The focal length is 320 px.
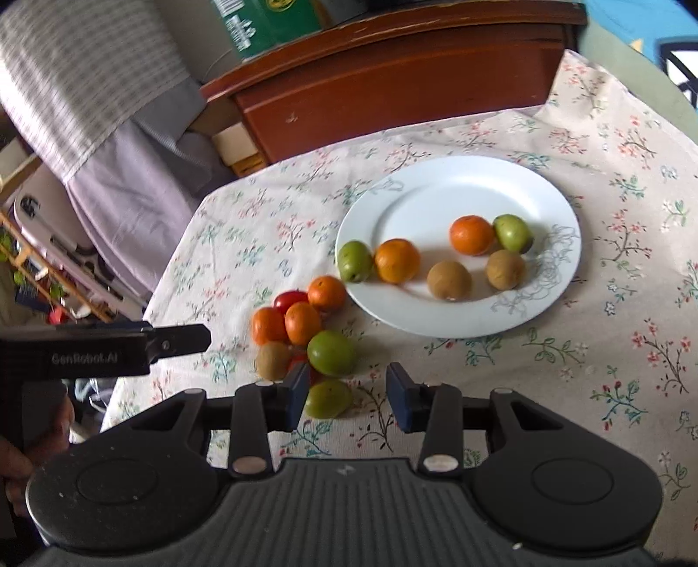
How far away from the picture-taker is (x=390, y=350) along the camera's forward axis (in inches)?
8.62

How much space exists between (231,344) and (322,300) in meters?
0.098

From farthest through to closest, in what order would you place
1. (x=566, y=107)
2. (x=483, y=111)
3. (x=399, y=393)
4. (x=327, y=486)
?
1. (x=483, y=111)
2. (x=566, y=107)
3. (x=399, y=393)
4. (x=327, y=486)

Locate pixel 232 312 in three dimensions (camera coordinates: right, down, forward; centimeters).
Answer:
(-10.7, 1.8, 30.0)

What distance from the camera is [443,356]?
0.202m

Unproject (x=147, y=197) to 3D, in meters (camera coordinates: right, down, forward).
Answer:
(-0.392, -0.191, 0.540)

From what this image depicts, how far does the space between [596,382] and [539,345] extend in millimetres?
47

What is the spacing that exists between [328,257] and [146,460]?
0.254m

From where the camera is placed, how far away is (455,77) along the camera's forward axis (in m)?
0.310

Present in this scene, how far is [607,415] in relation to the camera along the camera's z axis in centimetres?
13.3

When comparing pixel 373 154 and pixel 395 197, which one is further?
pixel 373 154

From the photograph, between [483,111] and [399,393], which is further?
[483,111]

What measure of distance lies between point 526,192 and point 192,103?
648 millimetres

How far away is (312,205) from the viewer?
35.9 cm

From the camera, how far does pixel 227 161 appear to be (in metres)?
0.572

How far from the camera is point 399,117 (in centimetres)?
36.9

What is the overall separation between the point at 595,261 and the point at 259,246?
327mm

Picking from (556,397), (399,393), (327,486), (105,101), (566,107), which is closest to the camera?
(327,486)

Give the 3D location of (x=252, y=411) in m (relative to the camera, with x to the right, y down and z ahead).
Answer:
(-0.024, 0.031, 0.079)

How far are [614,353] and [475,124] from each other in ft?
1.053

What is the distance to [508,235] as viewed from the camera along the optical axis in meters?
0.207

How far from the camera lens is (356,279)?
0.775 feet

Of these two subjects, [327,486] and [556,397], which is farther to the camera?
[556,397]
